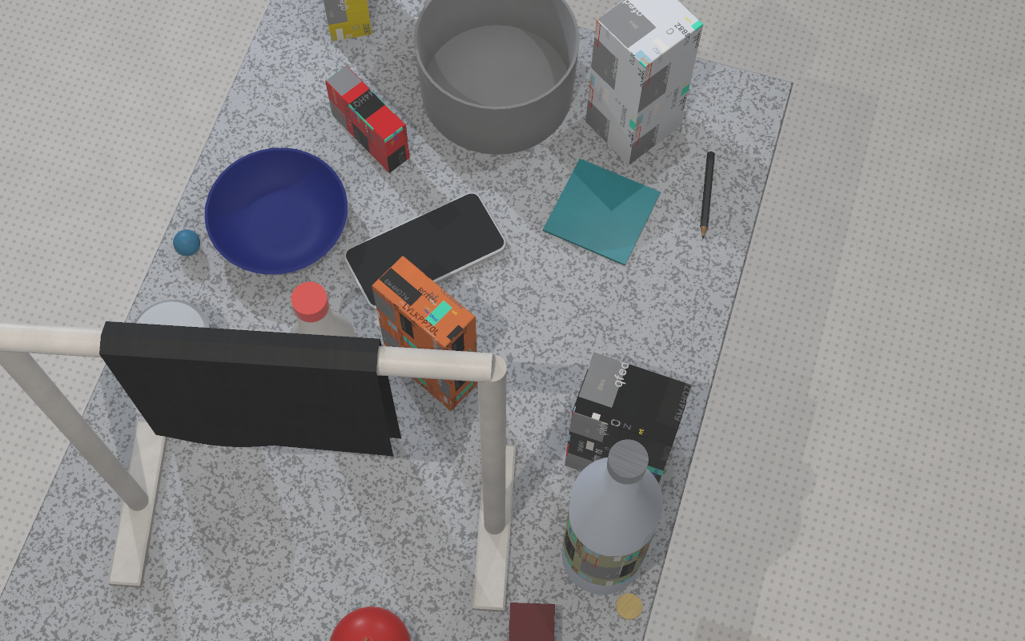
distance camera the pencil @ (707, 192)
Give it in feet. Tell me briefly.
4.8 feet.
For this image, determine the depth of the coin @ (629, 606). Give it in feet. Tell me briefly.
Looks like 4.3 feet.
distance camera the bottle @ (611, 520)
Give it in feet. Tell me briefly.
Approximately 3.7 feet.
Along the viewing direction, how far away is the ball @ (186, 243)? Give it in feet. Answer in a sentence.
Its depth is about 4.7 feet.
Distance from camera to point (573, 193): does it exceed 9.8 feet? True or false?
False.
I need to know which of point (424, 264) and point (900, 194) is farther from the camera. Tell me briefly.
Point (900, 194), I'd say.
